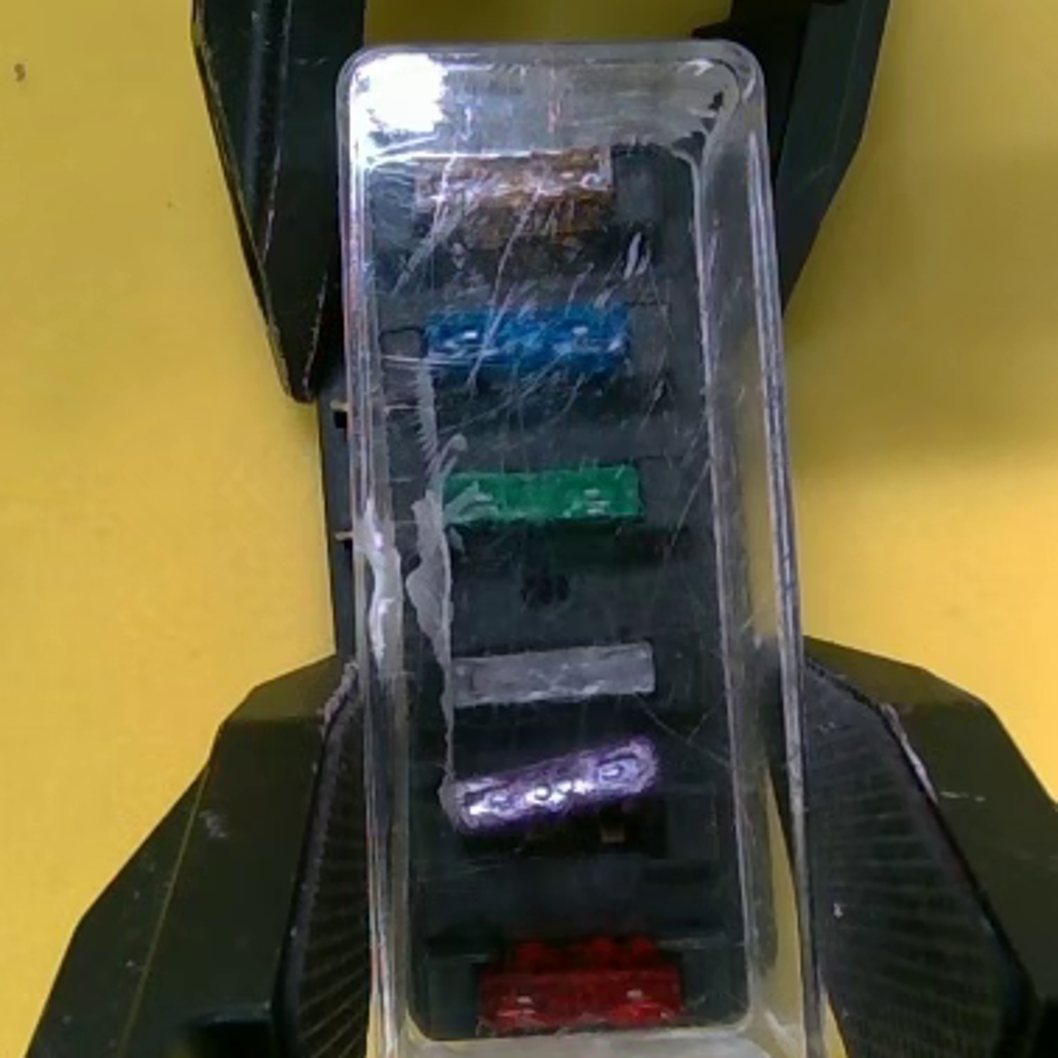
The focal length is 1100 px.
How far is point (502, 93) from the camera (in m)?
0.10
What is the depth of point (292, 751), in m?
0.08
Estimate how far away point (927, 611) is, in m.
0.13
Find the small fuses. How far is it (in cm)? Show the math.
Location: (547, 505)
Edge pixels: (448, 500), (638, 492)
Size in the image = sqrt((638 - 448)^2 + (500 - 492)^2) = 190 px
Real size: about 1.7 cm
Depth = focal length * real size / size in the image = 1100 * 1.7 / 190 = 9.8 cm
